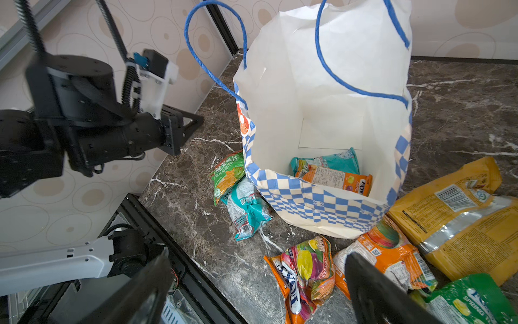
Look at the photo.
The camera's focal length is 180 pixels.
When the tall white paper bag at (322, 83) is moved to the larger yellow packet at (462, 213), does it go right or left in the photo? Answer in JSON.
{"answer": "right"}
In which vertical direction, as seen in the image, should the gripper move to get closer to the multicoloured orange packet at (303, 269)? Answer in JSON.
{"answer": "down"}
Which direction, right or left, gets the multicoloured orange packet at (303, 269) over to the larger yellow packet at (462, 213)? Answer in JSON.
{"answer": "right"}
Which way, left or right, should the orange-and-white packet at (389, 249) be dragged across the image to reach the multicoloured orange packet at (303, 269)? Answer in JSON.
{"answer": "left"}
